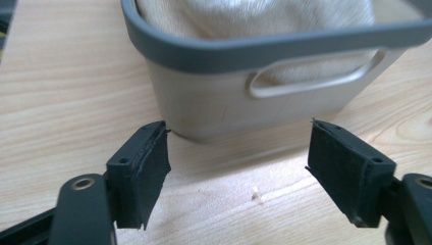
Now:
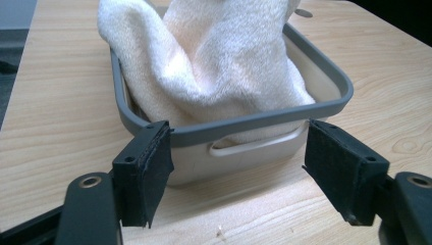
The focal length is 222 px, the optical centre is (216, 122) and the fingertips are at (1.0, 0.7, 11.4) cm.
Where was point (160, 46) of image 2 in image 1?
out of view
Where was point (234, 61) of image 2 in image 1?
out of view
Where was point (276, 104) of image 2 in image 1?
[347, 21]
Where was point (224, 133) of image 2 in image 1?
[273, 57]
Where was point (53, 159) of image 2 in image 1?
[56, 107]
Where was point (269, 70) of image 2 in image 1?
out of view
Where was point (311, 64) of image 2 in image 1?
out of view
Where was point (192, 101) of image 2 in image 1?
[227, 9]
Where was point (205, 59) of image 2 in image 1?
out of view
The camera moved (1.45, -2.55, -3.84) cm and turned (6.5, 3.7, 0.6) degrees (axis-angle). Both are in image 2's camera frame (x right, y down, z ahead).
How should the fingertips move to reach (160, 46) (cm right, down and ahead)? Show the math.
In image 1: out of view, so can't triangulate
Estimated depth ≈ 16.1 cm
Right of the camera = (x - centre x) * depth / focal length = (160 - 216) * 16.1 / 222 = -4.1 cm
Down from the camera = (y - centre y) * depth / focal length = (46 - 122) * 16.1 / 222 = -5.5 cm
From the fingertips = (right, down, depth) - fingertips = (-4.1, -5.5, 16.1) - (1.0, 0.7, 11.4) = (-5.1, -6.2, 4.7) cm
Would closing now pinch that exact spot? no
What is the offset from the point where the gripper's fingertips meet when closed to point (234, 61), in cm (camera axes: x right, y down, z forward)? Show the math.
In image 1: out of view, so can't triangulate
Estimated depth ≈ 14.1 cm
Right of the camera = (x - centre x) * depth / focal length = (234 - 216) * 14.1 / 222 = 1.1 cm
Down from the camera = (y - centre y) * depth / focal length = (61 - 122) * 14.1 / 222 = -3.9 cm
From the fingertips = (right, down, depth) - fingertips = (1.1, -3.9, 14.1) - (1.0, 0.7, 11.4) = (0.1, -4.6, 2.7) cm
Would closing now pinch that exact spot? no
